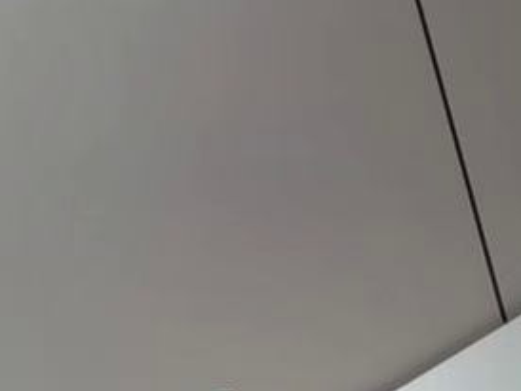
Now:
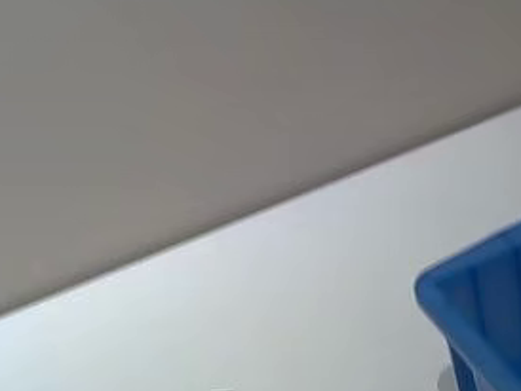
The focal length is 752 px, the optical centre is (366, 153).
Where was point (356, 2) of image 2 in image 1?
[286, 271]
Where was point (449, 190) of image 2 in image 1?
out of view
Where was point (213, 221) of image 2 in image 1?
out of view
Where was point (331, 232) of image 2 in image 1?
out of view
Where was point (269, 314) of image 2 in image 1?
out of view
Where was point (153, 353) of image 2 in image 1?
out of view
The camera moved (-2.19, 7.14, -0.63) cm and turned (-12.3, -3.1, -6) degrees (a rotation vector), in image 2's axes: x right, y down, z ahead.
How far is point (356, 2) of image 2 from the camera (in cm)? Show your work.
Same point in image 1: (286, 271)
Lens distortion: small
Without the rotation = (286, 271) rotated by (12.3, 3.1, 6) degrees = (324, 102)
Disparity in y = 102 - 2 = 100 px
Pixels from centre = 102 - 153 = -51 px
Depth = (focal length × move down - pixels from centre × move ahead) / disparity = (752 × 7.14 - (-51) × (-0.63)) / 100 = (5369.28 - 32.13) / 100 = 5337.15 / 100 = 53.4 cm
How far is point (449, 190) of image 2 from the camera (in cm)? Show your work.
Same point in image 1: out of view, so can't triangulate
Estimated depth ≈ 52.8 cm
